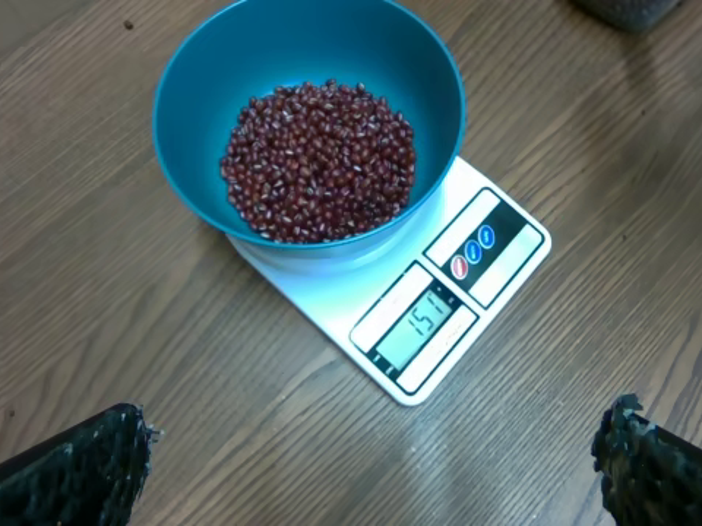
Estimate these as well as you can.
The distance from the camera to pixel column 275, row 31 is 29.6 centimetres.
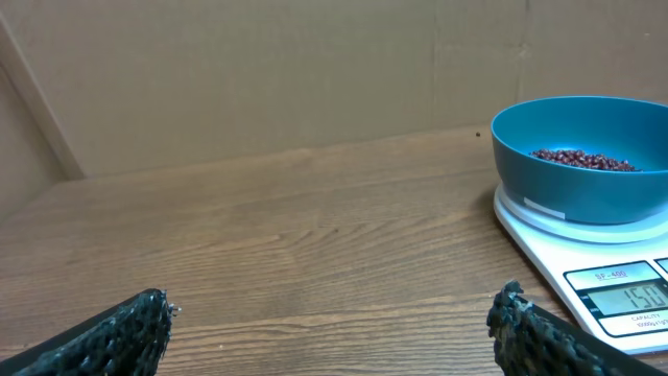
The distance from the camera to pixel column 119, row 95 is 55.8 centimetres.
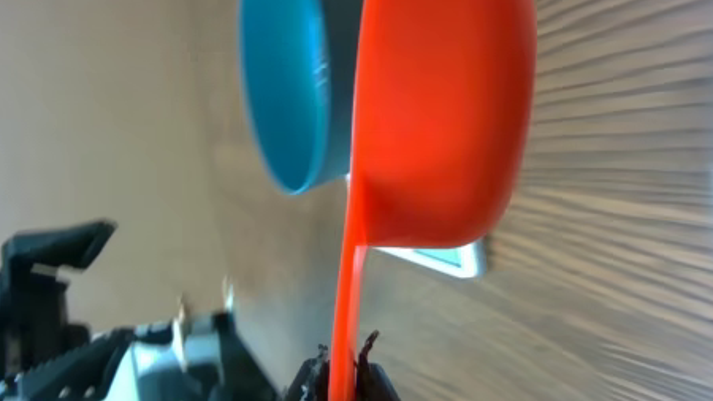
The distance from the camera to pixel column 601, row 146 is 24.6 centimetres.
